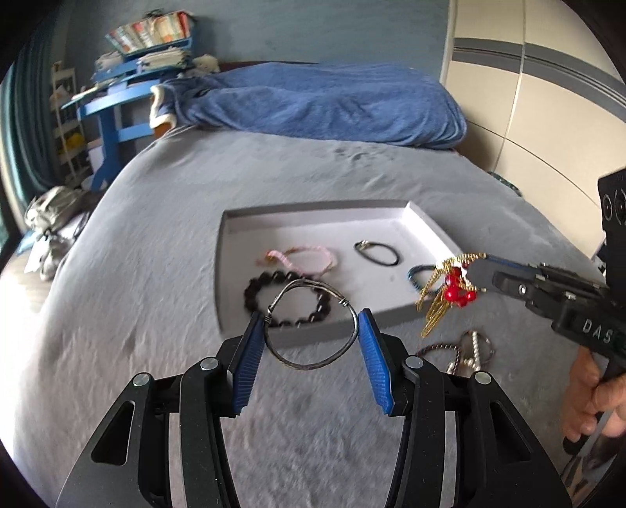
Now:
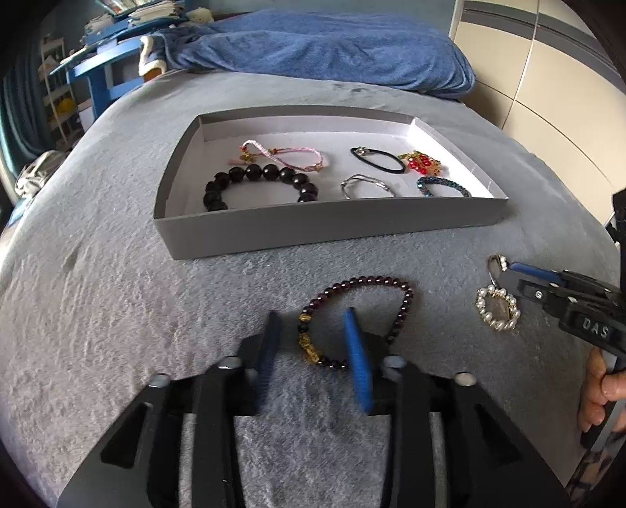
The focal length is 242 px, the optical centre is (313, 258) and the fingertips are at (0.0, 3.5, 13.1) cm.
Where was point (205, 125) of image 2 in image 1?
[229, 220]
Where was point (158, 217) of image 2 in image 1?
[221, 331]
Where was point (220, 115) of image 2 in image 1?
[242, 211]
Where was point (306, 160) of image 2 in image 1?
[319, 261]
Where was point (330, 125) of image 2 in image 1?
[336, 217]
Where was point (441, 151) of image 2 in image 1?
[430, 235]
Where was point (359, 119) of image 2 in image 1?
[361, 210]
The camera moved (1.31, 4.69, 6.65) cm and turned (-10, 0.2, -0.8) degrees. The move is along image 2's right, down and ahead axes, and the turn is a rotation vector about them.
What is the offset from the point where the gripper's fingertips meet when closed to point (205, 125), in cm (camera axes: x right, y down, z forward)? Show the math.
Match in image 1: (229, 220)
Lens distortion: too large to triangulate
Depth by eye ≈ 22.6 cm
Right of the camera ≈ -12.4 cm
Down from the camera ≈ -15.2 cm
From the fingertips = (right, down, depth) - fingertips = (-12.4, -15.2, 22.6) - (0.0, 3.5, 13.1) = (-12.4, -18.7, 9.5) cm
Is that point where the fingertips would close? no
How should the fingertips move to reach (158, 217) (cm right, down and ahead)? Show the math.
Match in image 1: (221, 331)
Lens distortion: too large to triangulate
Depth by eye ≈ 11.3 cm
Right of the camera ≈ -8.6 cm
Down from the camera ≈ -2.3 cm
From the fingertips = (right, down, depth) - fingertips = (-8.6, -2.3, 11.3) - (0.0, 3.5, 13.1) = (-8.6, -5.8, -1.8) cm
Is that point where the fingertips would close? no
